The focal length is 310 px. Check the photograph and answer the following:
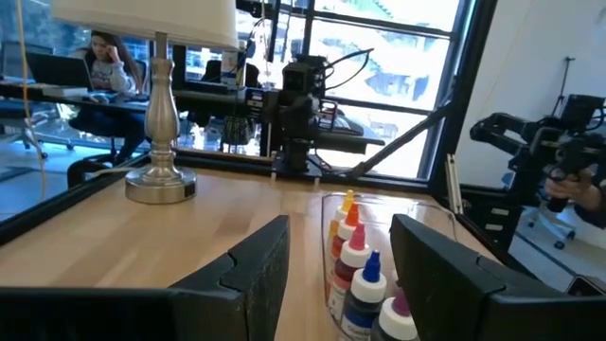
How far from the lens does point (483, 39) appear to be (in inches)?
26.88

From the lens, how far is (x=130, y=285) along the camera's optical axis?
13.70 inches

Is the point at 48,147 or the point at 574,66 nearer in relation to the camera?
the point at 574,66

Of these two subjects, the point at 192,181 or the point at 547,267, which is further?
the point at 547,267

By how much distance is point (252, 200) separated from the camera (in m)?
0.627

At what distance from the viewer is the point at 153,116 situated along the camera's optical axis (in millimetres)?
544

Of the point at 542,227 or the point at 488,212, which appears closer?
the point at 488,212

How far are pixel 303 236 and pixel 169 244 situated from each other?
0.670ft

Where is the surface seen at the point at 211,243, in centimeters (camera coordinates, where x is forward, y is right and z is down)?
(45.3, -13.9, 10.3)

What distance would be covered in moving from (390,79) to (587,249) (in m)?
2.438

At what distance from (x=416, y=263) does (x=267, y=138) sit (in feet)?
3.455

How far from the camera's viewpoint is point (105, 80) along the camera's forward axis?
2.317m

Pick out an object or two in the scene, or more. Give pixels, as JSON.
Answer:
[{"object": "bottles", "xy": [356, 265]}]

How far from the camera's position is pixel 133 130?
7.572ft

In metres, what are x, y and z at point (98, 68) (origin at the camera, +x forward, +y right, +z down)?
(2.278, -1.551, -0.791)

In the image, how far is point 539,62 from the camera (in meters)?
2.747

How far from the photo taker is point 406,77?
3559 millimetres

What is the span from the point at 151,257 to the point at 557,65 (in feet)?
11.754
